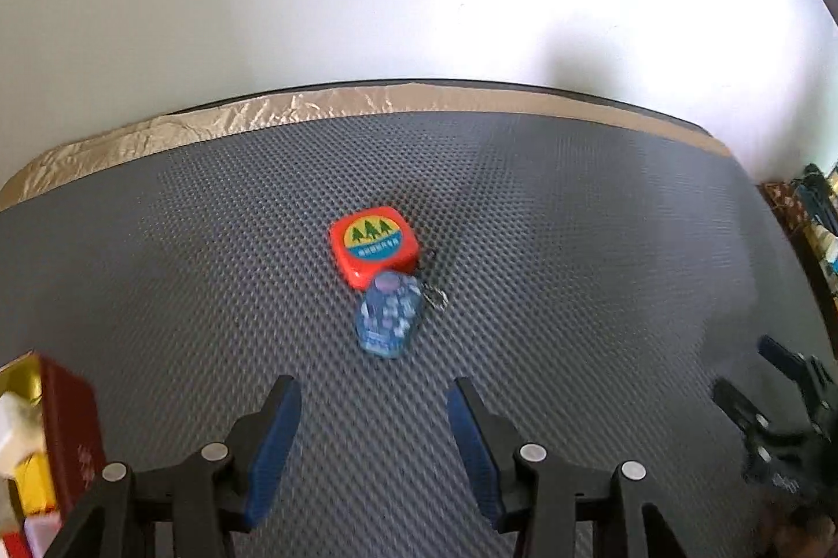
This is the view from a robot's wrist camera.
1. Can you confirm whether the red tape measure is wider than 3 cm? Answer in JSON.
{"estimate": true}
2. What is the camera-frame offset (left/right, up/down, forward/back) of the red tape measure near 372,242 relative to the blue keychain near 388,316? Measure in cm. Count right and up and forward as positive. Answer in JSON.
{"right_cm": -0.8, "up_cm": 4.0, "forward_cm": 2.4}
